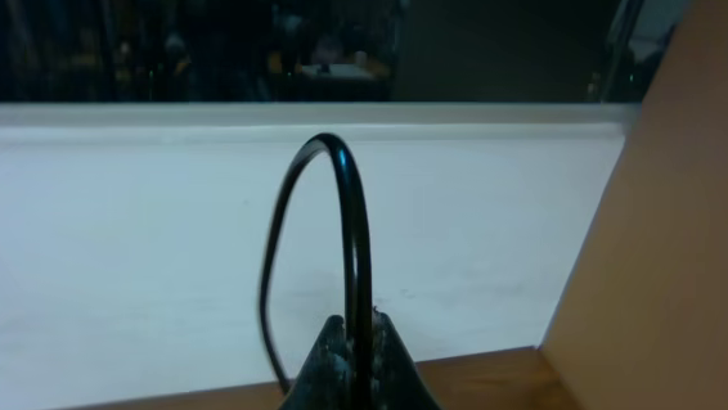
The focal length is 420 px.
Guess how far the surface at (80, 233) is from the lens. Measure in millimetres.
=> 419mm
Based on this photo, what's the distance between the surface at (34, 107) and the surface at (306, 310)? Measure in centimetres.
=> 36.6cm
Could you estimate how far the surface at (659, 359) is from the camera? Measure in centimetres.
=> 49.9cm
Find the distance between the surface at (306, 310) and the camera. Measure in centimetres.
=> 53.5cm
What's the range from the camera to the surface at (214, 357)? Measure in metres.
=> 0.533m
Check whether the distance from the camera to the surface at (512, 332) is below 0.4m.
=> Nope
